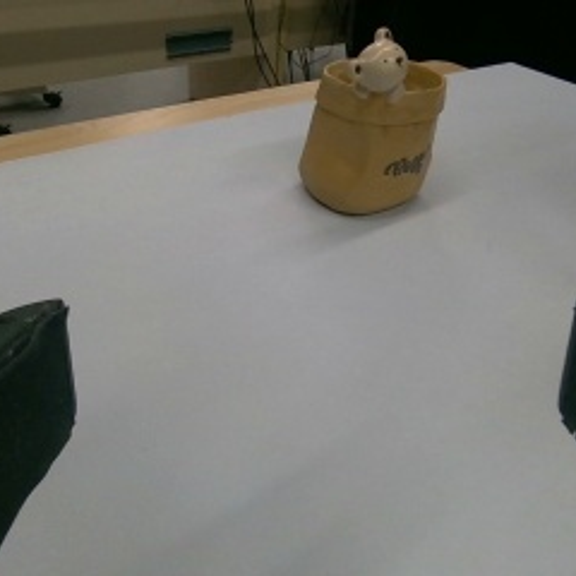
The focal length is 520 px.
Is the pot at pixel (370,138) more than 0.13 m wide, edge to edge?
no
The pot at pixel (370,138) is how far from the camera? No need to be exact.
about 30 cm
